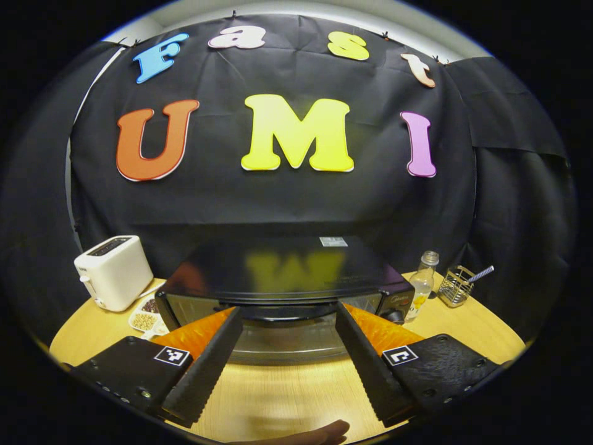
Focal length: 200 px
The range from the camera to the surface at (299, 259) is 0.27 m.
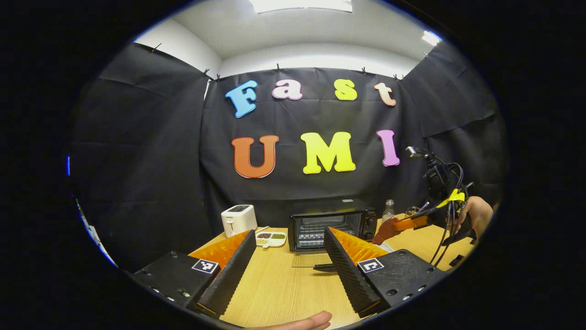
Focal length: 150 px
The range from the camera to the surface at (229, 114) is 0.90 m.
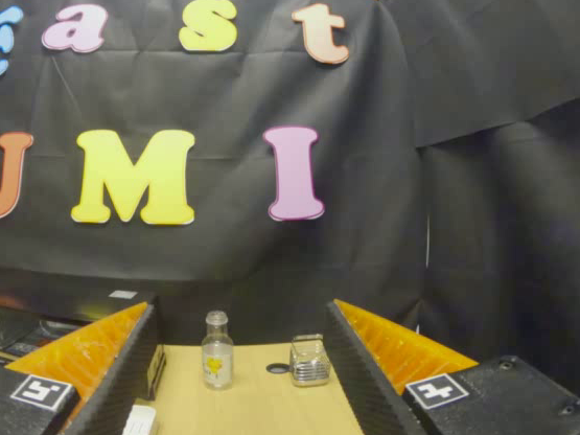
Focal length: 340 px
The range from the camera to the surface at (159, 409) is 0.47 m.
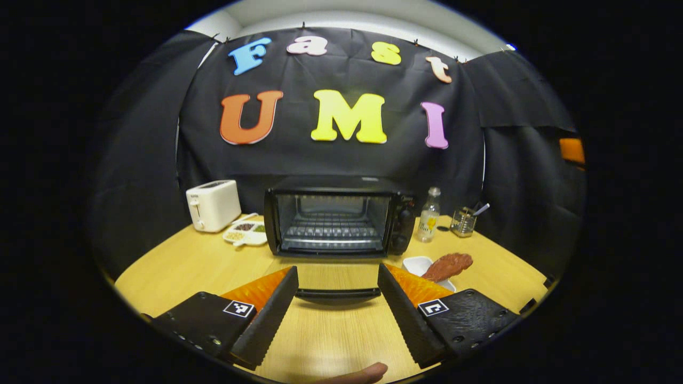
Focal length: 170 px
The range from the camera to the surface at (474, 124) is 0.69 m.
